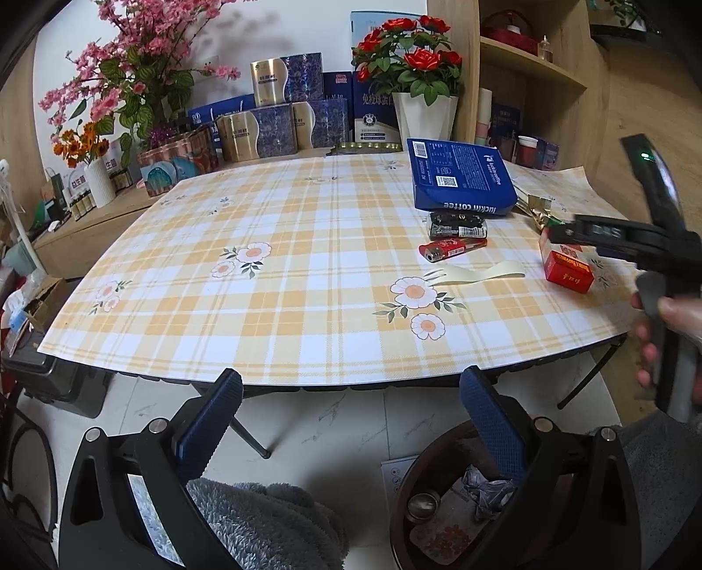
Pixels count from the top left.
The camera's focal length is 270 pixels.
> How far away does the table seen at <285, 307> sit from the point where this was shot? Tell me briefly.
Roughly 0.217 m from the viewpoint.
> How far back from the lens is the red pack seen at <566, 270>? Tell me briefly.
0.215 m or so.
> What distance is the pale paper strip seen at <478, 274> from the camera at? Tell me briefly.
Roughly 0.240 m from the viewpoint.
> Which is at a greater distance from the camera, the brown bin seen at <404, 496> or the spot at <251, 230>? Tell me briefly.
The spot at <251, 230>, it's more distant.
